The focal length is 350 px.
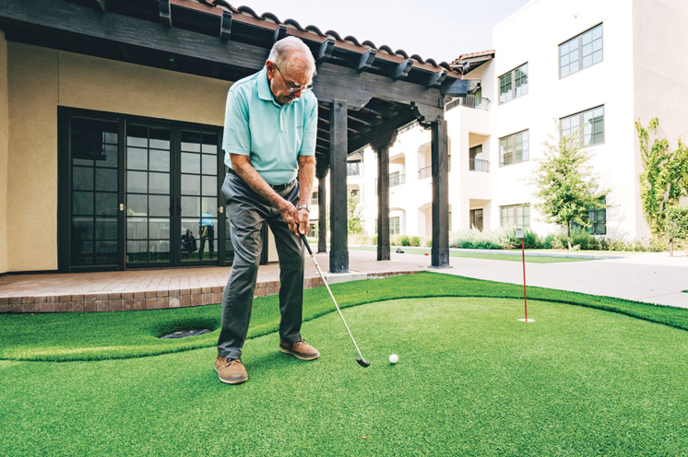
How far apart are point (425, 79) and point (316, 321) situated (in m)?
4.63

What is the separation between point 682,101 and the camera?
1291 centimetres

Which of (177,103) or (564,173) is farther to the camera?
(564,173)

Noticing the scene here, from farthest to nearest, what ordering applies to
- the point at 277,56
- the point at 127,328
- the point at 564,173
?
the point at 564,173, the point at 127,328, the point at 277,56

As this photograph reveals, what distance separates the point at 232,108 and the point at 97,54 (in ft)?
16.5

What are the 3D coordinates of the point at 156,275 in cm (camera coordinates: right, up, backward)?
(-263, -65, -486)

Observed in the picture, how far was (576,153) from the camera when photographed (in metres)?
12.5

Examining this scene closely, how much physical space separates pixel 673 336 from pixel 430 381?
1901 millimetres

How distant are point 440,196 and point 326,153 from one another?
4.15m

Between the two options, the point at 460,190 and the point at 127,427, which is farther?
the point at 460,190

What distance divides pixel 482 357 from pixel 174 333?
256 centimetres

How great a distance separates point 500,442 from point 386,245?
6.35m

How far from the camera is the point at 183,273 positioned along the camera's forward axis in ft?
16.6

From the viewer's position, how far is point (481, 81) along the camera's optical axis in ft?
57.8

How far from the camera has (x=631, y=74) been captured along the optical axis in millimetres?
11539

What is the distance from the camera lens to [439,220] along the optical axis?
6027 millimetres

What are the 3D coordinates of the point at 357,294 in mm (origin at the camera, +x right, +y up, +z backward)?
(148, -730, -3830)

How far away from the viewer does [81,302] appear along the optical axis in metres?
3.33

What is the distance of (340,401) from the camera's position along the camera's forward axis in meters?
1.49

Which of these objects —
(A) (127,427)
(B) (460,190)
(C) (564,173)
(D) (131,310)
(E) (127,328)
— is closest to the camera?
(A) (127,427)

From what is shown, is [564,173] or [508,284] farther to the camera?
[564,173]

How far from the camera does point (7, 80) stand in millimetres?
4898

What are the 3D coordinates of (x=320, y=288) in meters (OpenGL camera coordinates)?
(-0.30, -0.77, -4.43)
